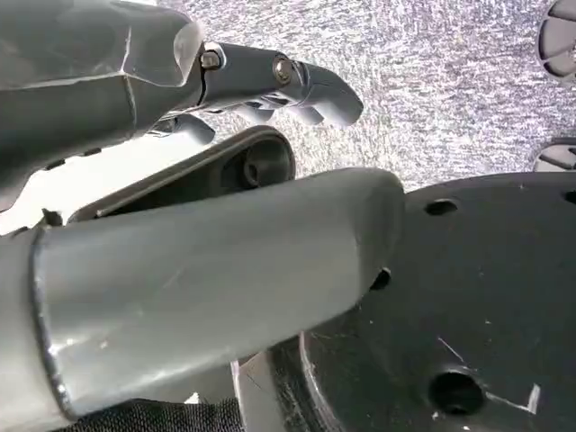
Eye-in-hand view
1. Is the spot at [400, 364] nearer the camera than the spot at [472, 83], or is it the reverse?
spot at [400, 364]
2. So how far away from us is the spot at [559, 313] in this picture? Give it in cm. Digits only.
7.8
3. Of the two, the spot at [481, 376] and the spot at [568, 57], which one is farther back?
spot at [568, 57]
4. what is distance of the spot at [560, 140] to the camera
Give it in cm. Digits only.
58.9
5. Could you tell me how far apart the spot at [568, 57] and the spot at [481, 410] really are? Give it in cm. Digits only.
58.5
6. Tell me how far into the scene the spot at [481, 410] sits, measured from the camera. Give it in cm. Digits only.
6.7
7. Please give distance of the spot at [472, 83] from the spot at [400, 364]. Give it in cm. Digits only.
64.2
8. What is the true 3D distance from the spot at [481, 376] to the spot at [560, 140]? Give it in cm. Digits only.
64.6
